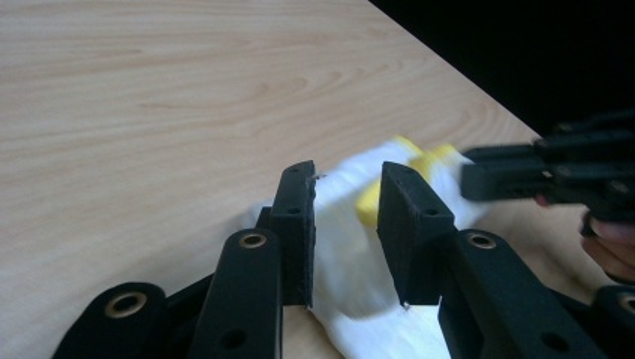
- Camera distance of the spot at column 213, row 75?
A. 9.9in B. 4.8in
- A
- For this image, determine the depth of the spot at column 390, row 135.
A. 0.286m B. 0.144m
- A
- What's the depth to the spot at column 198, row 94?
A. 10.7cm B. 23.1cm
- B
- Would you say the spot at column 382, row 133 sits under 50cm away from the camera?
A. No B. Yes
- B
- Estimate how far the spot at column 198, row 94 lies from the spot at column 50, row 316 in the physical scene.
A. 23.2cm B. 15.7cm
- B
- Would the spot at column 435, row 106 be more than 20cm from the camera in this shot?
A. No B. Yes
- B
